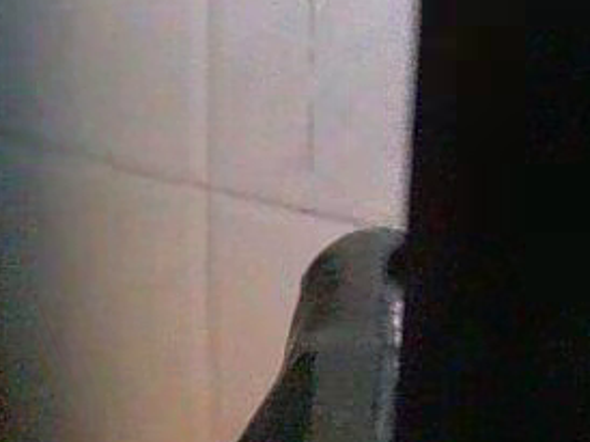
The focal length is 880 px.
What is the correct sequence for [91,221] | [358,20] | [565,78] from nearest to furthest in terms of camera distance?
[565,78]
[358,20]
[91,221]

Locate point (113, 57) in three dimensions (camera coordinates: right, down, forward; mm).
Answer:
(-106, -96, 541)

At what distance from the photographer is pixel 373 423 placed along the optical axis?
0.067 meters

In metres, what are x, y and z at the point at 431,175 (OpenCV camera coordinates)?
(0.008, -0.003, 0.054)

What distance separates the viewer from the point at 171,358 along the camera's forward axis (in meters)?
0.601

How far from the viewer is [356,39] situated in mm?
459

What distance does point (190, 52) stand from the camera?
0.513m

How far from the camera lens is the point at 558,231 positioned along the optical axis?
5.2cm

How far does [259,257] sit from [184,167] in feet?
0.233

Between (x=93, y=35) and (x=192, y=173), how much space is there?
0.099m

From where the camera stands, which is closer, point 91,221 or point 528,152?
point 528,152

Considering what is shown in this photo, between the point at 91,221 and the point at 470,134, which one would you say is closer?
the point at 470,134

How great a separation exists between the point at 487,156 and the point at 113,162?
1.745 feet

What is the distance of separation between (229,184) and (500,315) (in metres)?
0.480

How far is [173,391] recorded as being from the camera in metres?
0.610

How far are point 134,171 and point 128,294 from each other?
8.9 cm

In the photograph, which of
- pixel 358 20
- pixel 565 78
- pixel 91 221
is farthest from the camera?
pixel 91 221

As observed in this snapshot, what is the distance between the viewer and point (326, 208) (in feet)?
1.645

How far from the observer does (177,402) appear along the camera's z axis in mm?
612

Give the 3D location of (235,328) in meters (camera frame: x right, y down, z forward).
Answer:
(-0.037, 0.069, 0.565)

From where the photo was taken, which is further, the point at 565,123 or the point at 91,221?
the point at 91,221

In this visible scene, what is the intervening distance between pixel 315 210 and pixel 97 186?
0.514 feet

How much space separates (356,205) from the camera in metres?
0.491
